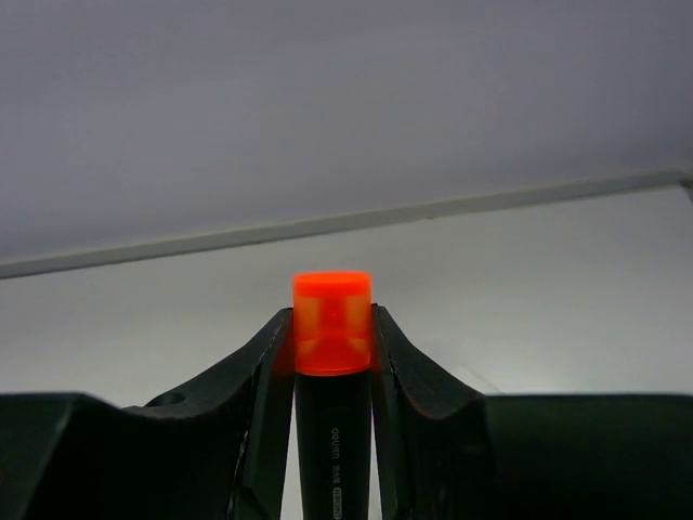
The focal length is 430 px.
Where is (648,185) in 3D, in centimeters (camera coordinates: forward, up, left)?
(49.7, 9.1, -35.2)

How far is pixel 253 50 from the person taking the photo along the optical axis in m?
0.387

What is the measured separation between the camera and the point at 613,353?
39.5 cm

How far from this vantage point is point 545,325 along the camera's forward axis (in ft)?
1.383

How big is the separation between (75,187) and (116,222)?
68 millimetres

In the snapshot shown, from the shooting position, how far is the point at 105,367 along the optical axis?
480 millimetres

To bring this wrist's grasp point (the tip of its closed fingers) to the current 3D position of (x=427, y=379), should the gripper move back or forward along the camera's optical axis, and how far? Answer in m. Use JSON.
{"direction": "back", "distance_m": 0.064}

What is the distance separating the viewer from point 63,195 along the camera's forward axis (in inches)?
20.51

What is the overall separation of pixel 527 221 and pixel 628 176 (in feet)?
0.471

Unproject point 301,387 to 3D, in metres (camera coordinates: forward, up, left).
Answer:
(0.130, -0.038, 0.014)

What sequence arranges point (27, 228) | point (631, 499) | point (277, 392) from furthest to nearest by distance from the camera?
point (27, 228) → point (277, 392) → point (631, 499)

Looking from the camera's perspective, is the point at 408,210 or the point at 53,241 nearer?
the point at 408,210

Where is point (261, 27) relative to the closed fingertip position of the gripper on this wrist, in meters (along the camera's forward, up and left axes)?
(0.222, 0.225, 0.071)

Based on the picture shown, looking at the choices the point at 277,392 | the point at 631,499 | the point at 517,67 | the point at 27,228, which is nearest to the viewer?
the point at 631,499

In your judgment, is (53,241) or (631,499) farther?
(53,241)

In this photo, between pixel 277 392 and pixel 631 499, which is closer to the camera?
pixel 631 499

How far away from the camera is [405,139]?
0.475 meters

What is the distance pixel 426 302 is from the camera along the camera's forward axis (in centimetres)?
45.8

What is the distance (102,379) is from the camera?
0.472 m

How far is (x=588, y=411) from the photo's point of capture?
0.110 feet

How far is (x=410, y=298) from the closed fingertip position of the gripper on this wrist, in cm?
32.3

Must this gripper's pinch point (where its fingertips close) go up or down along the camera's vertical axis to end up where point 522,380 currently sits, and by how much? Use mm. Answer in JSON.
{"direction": "down", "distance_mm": 90}

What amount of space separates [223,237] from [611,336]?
0.460 m

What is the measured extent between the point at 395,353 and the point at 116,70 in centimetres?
42.2

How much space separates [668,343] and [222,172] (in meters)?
0.493

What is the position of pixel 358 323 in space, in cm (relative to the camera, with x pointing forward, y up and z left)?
(13.3, -1.9, -0.3)

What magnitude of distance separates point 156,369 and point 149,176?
0.224 metres
